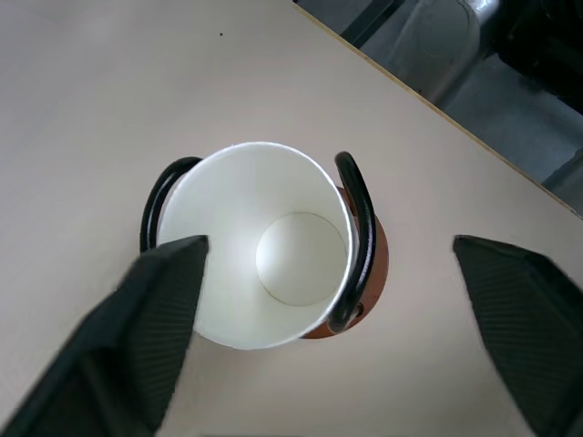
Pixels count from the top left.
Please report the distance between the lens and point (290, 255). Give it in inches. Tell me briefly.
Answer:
Point (290, 255) lies at roughly 9.2 in from the camera.
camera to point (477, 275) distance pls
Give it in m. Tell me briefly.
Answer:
The distance between the lens and point (477, 275) is 0.091 m.
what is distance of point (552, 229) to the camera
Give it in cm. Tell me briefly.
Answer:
Relative to the camera, point (552, 229) sits at a depth of 22.2 cm.
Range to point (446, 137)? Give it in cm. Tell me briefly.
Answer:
Point (446, 137) is at a depth of 24.7 cm.
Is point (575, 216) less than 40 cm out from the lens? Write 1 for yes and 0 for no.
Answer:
1
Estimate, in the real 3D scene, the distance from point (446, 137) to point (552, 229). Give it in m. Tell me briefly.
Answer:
The Euclidean distance from point (446, 137) to point (552, 229) measures 0.088 m.
